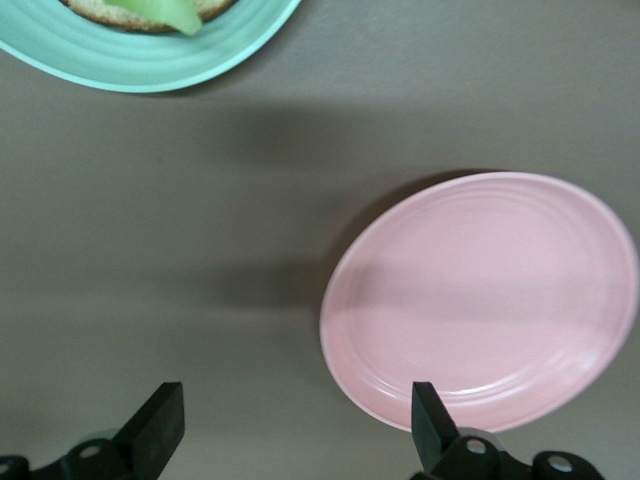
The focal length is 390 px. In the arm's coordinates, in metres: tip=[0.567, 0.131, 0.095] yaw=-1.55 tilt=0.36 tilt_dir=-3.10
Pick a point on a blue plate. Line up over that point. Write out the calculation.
Blue plate: at (90, 54)
Where the gripper would land: (305, 273)
Error right in the image ≈ -0.101 m
Error up in the image ≈ 0.132 m
Image right, in the arm's axes = (cos(yaw), sin(yaw)) = (cos(-1.55), sin(-1.55)) = (0.021, -1.000)
Image up, in the arm's axes = (-sin(yaw), cos(yaw)) = (1.000, 0.021)
Move = error right * image right + error up * image up = -0.101 * (0.021, -1.000) + 0.132 * (1.000, 0.021) = (0.130, 0.104) m
Goal = tip + move = (0.567, 0.131) + (0.130, 0.104) = (0.697, 0.235) m
Distance to move = sqrt(0.130^2 + 0.104^2) = 0.166 m
Lined up already (within 0.02 m)? 0.166 >= 0.02, so no
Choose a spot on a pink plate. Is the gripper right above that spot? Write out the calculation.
Pink plate: at (490, 289)
Where the gripper would land: (305, 273)
Error right in the image ≈ 0.124 m
Error up in the image ≈ -0.014 m
Image right, in the arm's axes = (cos(yaw), sin(yaw)) = (cos(-1.55), sin(-1.55)) = (0.021, -1.000)
Image up, in the arm's axes = (-sin(yaw), cos(yaw)) = (1.000, 0.021)
Move = error right * image right + error up * image up = 0.124 * (0.021, -1.000) + (-0.014) * (1.000, 0.021) = (-0.011, -0.124) m
Goal = tip + move = (0.567, 0.131) + (-0.011, -0.124) = (0.556, 0.007) m
Distance to move = sqrt((-0.011)^2 + (-0.124)^2) = 0.124 m
Lined up (within 0.02 m)? 0.124 >= 0.02, so no
